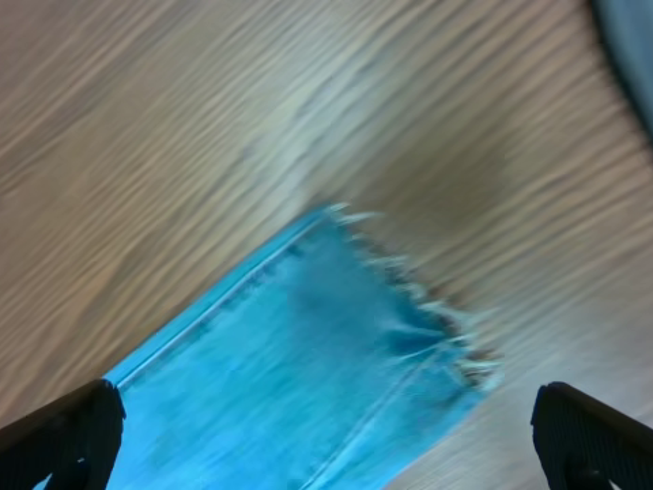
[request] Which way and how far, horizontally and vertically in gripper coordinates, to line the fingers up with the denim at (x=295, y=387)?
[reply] Shift 2.2cm left and 14.1cm down.
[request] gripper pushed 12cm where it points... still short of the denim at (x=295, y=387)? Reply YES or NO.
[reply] YES.
